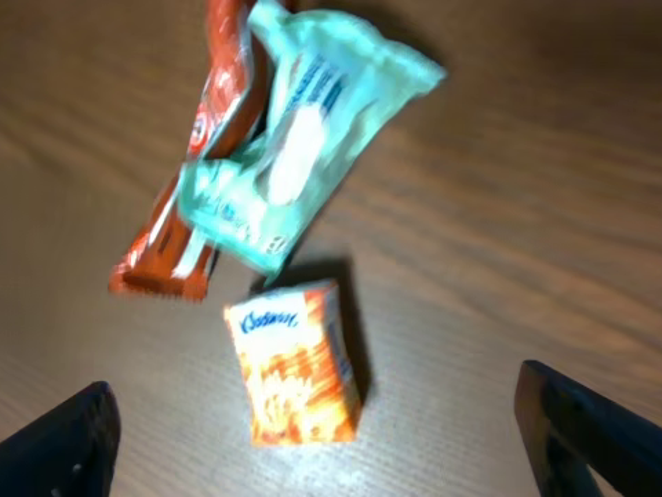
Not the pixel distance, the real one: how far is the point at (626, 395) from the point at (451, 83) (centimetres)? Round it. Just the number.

16

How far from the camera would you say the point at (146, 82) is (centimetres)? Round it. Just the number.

24

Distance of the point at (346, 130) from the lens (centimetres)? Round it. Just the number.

18

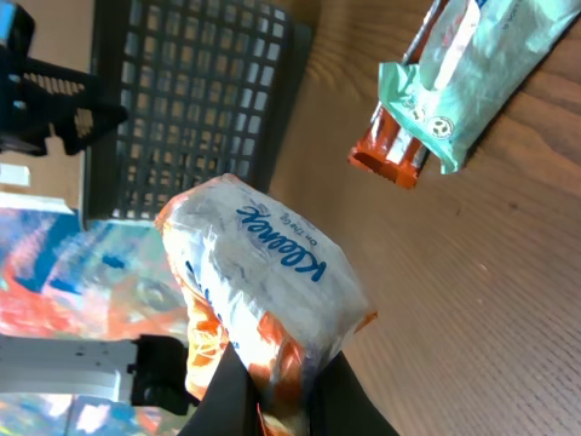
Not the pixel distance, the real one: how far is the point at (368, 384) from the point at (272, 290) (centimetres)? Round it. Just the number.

25

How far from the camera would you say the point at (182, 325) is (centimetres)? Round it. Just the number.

117

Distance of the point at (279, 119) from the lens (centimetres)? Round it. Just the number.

60

